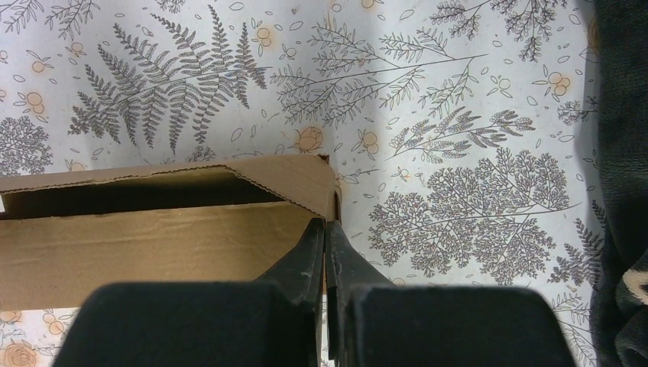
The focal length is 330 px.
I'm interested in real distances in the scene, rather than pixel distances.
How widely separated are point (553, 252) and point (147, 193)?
0.289m

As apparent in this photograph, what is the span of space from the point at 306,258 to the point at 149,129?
0.210m

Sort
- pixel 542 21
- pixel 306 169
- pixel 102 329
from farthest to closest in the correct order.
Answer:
pixel 542 21 > pixel 306 169 > pixel 102 329

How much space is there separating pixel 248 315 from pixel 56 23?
31.4 centimetres

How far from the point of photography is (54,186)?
0.160 m

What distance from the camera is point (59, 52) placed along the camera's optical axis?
24.4 centimetres

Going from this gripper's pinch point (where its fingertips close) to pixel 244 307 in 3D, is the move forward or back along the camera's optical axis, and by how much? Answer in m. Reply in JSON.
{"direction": "back", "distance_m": 0.117}

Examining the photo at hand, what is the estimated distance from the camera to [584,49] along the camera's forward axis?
0.778 feet

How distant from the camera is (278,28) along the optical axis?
0.785 ft

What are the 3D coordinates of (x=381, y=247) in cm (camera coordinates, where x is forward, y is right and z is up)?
(25.8, 4.3, -4.7)

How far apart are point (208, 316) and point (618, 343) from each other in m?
0.310

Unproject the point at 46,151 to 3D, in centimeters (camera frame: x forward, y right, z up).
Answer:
(25.4, -21.8, 2.8)

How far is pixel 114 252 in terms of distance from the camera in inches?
6.38

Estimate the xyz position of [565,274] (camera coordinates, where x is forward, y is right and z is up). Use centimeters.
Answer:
(25.8, 18.8, -6.9)

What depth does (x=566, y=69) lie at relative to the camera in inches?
9.40

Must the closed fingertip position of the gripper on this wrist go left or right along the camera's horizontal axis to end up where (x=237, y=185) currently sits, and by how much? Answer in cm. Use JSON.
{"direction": "left", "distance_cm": 4.8}

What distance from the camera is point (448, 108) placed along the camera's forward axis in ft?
0.800

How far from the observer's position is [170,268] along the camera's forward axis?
16.3 cm

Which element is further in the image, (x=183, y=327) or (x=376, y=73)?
(x=376, y=73)

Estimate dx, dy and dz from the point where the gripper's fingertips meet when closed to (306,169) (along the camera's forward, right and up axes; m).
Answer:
(0.012, -0.009, 0.027)

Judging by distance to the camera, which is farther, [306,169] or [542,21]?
[542,21]

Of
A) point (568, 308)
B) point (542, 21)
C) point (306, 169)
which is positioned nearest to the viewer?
point (306, 169)

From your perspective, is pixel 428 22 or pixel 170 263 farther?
pixel 428 22

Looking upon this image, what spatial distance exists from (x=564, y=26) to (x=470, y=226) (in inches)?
6.27

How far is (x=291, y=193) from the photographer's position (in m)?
0.141

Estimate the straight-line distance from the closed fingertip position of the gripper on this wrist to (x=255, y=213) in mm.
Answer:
37

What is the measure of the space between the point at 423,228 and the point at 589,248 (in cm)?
13.1
